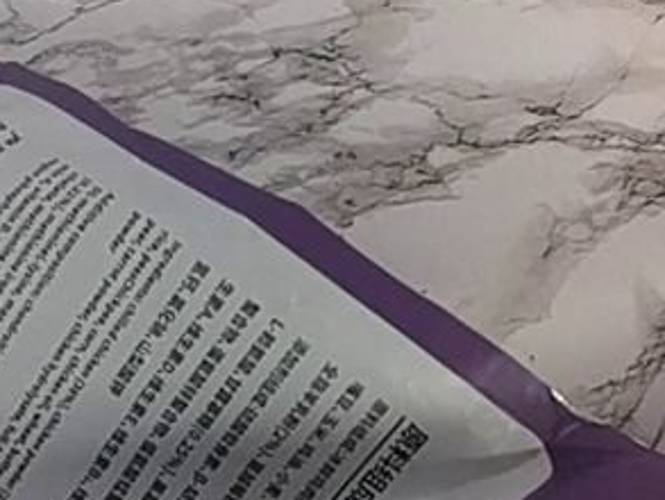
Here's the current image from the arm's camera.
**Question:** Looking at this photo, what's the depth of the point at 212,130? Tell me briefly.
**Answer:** The point at 212,130 appears at a camera distance of 30.2 cm.

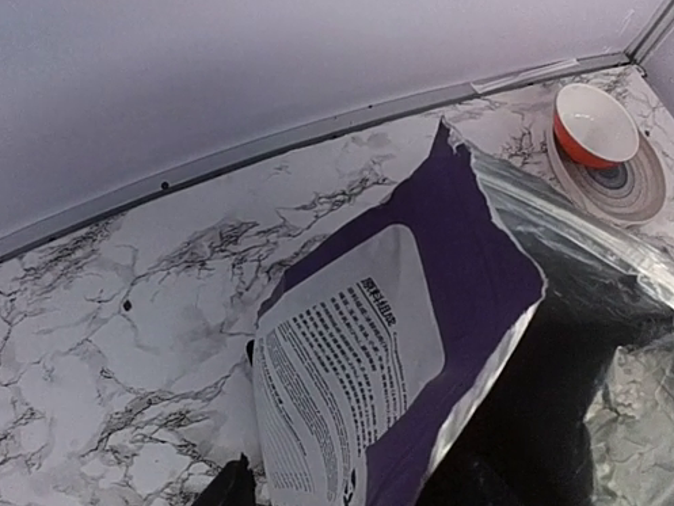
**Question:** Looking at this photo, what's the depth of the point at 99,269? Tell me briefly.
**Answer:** The point at 99,269 appears at a camera distance of 40.7 cm.

